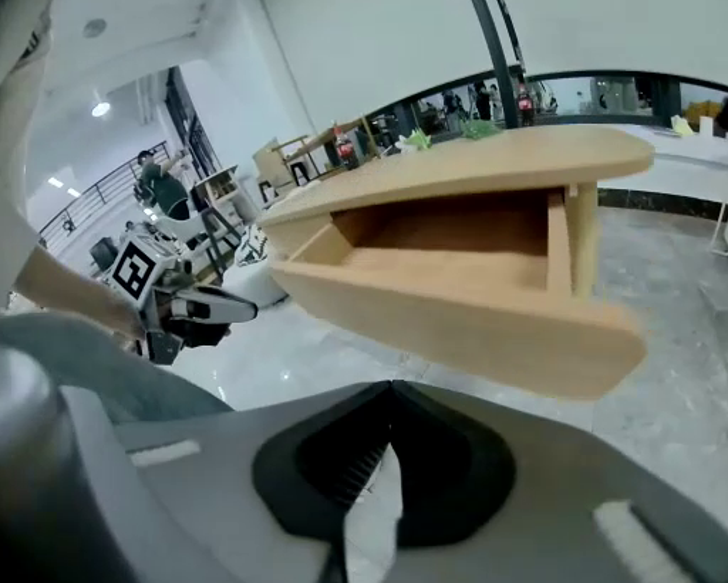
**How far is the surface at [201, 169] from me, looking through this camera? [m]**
4.317 m.

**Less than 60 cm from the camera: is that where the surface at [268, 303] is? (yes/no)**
No.

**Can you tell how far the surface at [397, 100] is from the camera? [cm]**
109.8 cm.

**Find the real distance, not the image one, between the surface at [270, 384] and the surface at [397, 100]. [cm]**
169.0 cm.

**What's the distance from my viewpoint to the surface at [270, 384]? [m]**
0.687 m.

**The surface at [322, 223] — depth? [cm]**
39.2 cm.

